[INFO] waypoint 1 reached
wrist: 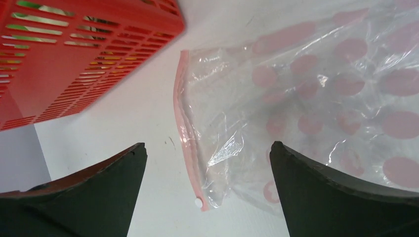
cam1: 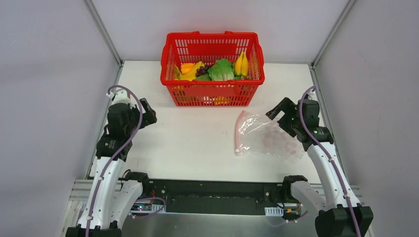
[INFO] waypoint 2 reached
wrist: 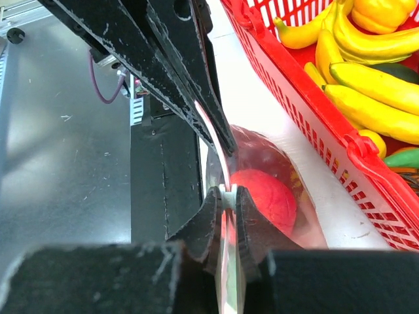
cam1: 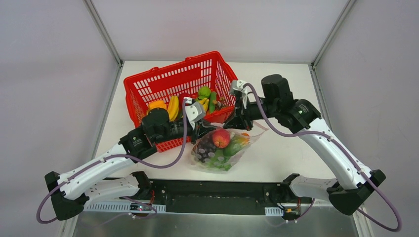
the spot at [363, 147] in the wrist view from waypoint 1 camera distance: 231 millimetres
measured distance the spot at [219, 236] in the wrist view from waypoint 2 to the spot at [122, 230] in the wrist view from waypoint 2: 459 millimetres
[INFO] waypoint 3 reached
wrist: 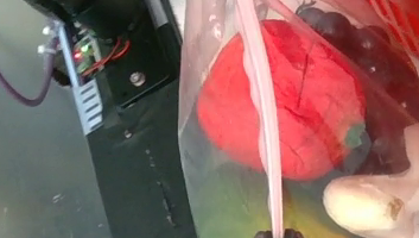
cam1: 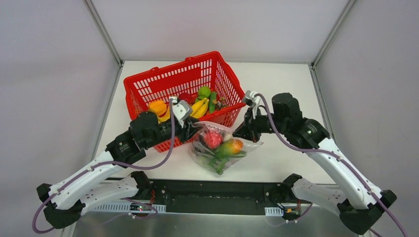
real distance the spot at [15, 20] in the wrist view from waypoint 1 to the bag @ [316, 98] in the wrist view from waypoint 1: 308 millimetres
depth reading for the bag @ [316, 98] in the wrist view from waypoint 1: 250 millimetres
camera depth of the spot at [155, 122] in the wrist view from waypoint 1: 402 millimetres
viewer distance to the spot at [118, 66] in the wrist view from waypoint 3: 561 millimetres
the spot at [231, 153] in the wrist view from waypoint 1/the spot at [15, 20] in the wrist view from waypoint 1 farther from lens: The spot at [231, 153] in the wrist view from waypoint 1
